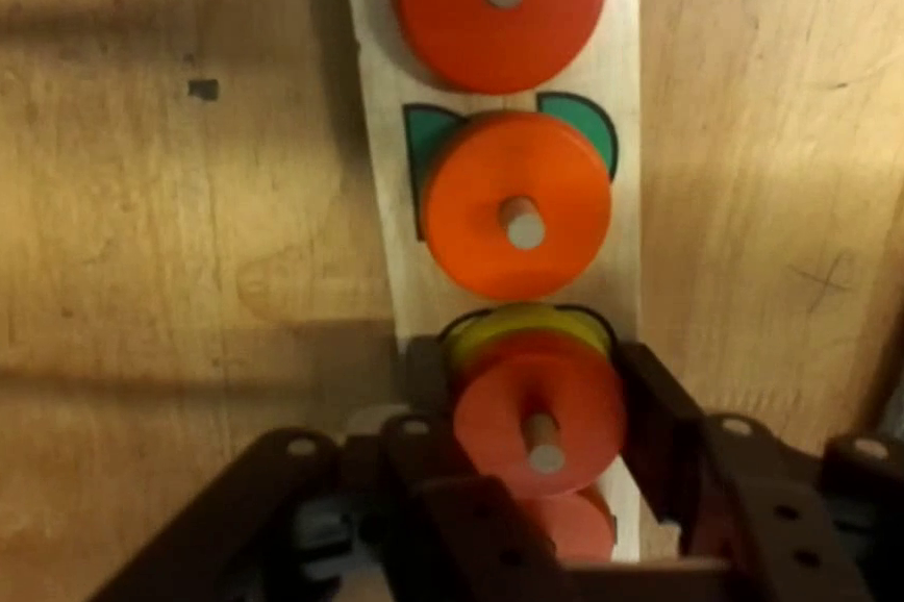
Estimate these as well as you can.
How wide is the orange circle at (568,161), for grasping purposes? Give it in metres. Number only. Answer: 0.035
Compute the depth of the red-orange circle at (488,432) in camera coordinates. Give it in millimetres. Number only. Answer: 149
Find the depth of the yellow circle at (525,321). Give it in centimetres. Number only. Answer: 15.4
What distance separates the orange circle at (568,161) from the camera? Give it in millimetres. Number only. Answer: 135
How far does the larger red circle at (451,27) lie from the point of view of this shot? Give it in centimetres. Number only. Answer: 12.6
